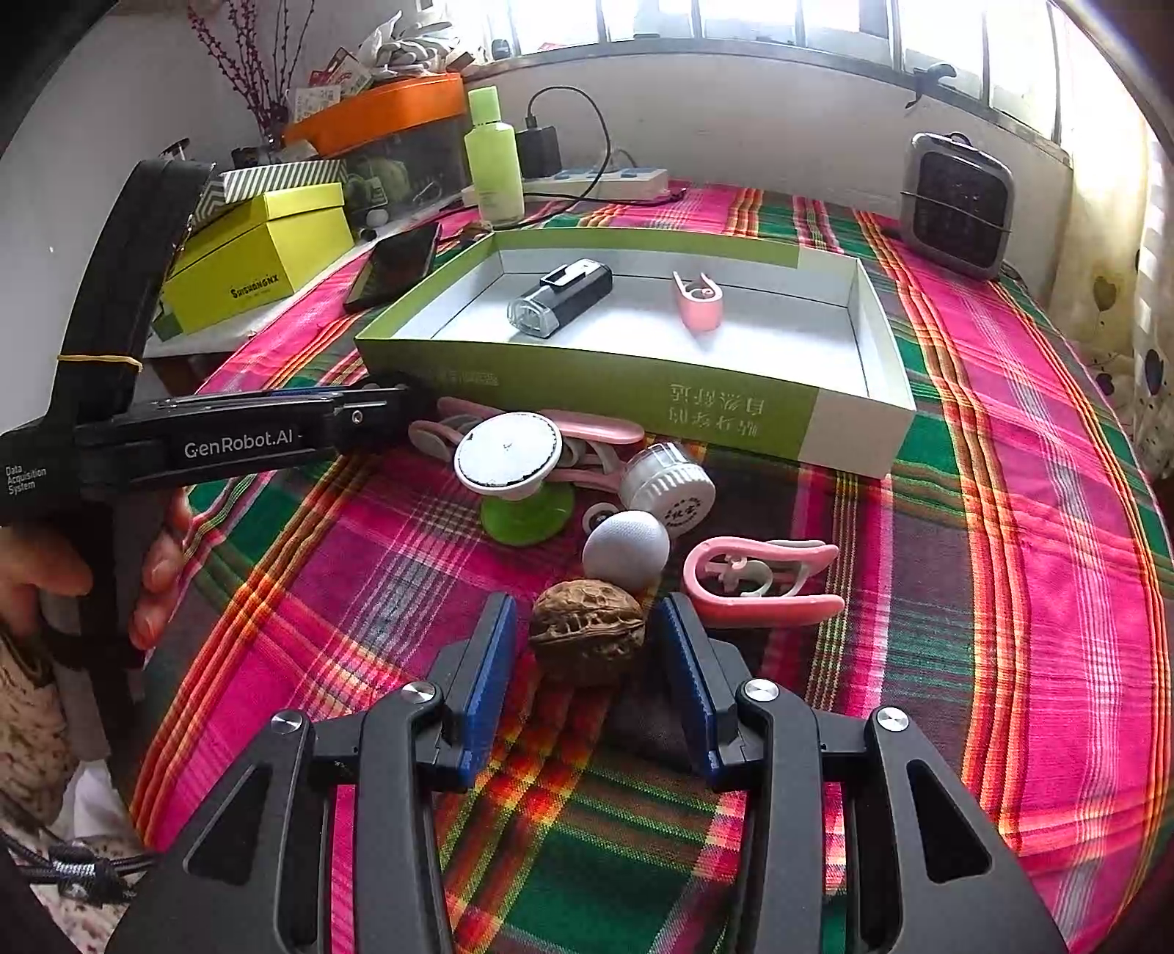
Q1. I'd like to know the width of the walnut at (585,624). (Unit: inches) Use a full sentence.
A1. To fit around the walnut at (585,624), the fingers should spread 1.1 inches.

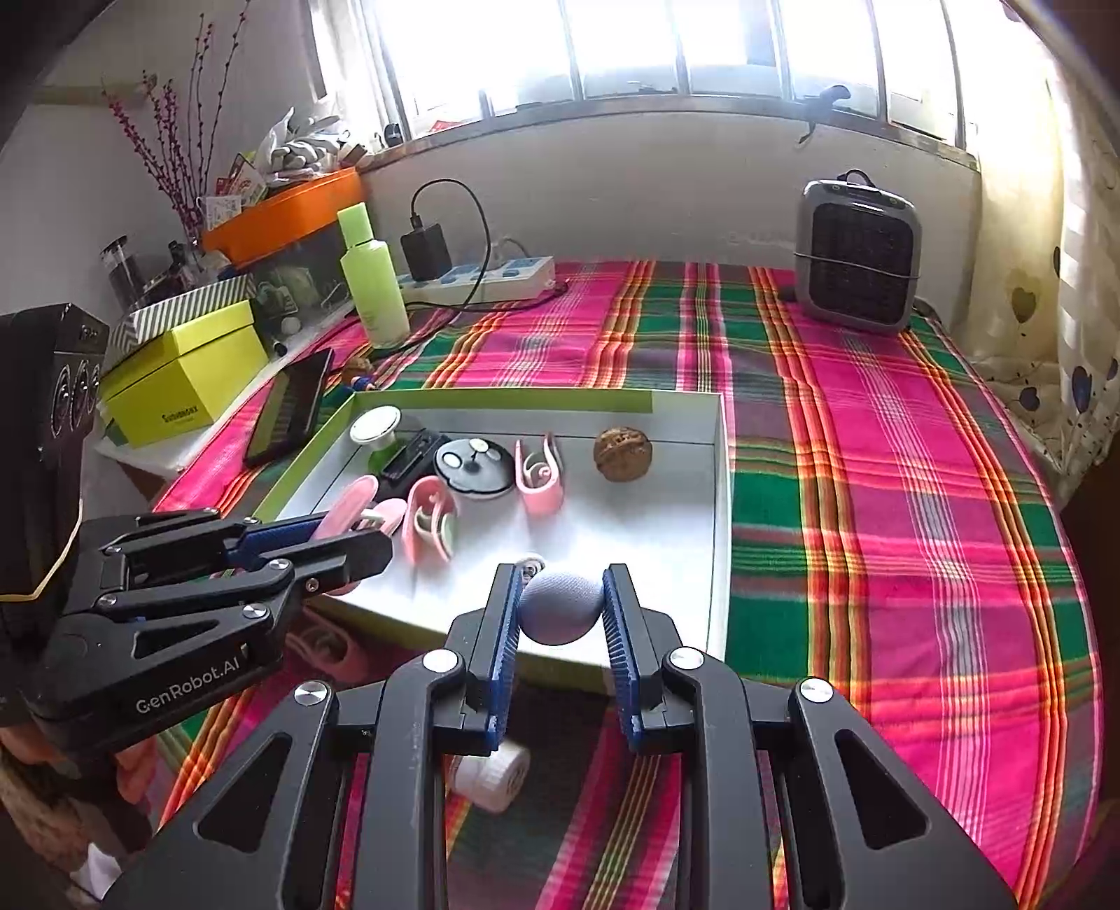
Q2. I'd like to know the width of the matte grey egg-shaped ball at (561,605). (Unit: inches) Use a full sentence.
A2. To fit around the matte grey egg-shaped ball at (561,605), the fingers should spread 0.8 inches.

